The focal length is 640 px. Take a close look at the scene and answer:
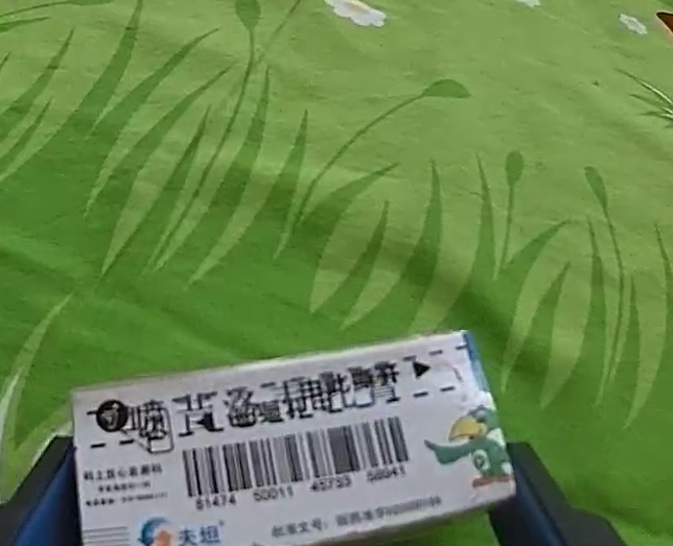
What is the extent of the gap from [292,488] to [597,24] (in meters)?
0.218

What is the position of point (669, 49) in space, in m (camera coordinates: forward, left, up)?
(0.231, -0.140, 0.092)

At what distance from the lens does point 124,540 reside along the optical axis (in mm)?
91

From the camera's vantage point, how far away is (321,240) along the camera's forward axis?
15.7 centimetres

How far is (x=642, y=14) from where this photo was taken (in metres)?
0.238

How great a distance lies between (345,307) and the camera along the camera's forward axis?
15.0cm

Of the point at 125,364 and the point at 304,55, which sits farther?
the point at 304,55

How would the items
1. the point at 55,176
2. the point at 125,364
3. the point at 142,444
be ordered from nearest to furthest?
the point at 142,444 → the point at 125,364 → the point at 55,176

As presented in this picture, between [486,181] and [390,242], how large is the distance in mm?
38

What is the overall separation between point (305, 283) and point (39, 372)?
0.065 m

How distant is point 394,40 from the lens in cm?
20.0

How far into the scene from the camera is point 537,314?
15.7 centimetres

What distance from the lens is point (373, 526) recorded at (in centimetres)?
9.7

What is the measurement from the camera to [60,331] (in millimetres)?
135

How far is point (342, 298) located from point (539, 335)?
0.165 ft

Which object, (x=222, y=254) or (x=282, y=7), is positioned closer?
(x=222, y=254)

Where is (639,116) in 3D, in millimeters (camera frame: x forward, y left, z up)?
(207, -108, 55)

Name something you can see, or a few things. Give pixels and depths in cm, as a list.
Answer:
- barcoded carton [288,453]: 10.1 cm
